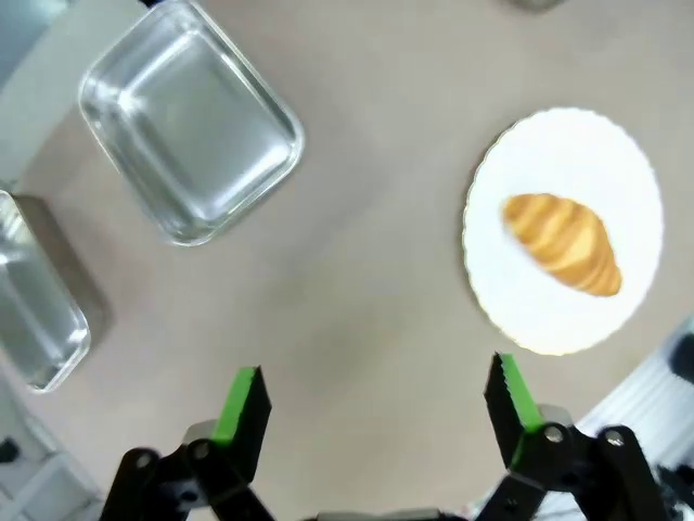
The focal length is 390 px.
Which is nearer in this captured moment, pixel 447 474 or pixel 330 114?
pixel 330 114

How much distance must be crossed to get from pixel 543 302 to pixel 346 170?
0.212 metres

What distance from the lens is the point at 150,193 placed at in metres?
0.277

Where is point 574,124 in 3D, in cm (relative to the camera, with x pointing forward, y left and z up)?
(29.9, -20.4, 12.8)

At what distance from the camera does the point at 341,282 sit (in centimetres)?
33.5

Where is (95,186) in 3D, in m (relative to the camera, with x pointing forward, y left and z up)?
(0.318, 0.240, 0.077)

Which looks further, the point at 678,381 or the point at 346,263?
the point at 678,381

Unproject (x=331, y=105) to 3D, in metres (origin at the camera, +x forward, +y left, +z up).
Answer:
(0.311, 0.014, 0.134)

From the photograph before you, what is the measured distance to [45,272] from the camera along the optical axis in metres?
0.332

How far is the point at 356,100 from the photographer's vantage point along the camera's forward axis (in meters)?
0.311

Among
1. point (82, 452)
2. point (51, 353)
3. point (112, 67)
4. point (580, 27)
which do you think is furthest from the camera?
point (82, 452)

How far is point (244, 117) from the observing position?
313 mm

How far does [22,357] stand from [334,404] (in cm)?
33.2

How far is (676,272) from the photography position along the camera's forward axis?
33.6 centimetres

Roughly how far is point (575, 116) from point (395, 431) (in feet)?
1.119

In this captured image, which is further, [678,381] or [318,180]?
[678,381]

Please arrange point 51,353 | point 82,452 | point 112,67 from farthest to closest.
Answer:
point 82,452 → point 51,353 → point 112,67

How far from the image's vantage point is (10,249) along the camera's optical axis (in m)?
0.325

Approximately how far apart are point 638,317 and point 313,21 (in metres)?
0.440

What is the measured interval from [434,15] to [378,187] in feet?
0.553

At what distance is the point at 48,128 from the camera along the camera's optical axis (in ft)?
1.003

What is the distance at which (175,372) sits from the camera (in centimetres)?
34.8

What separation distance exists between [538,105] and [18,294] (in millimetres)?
575
